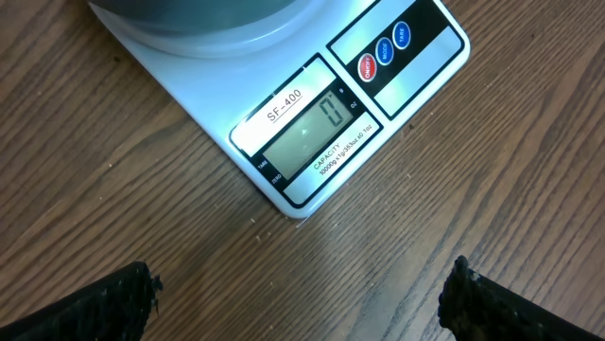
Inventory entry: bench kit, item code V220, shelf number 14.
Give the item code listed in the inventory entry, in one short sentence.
The item code is V220.
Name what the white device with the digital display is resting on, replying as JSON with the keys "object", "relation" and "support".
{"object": "white device with digital display", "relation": "on", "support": "brown wood-grain surface"}
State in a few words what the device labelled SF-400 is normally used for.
Weighing things
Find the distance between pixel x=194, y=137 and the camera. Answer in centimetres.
17.9
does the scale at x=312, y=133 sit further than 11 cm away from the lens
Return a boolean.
True
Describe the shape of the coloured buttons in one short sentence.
The coloured buttons are round.
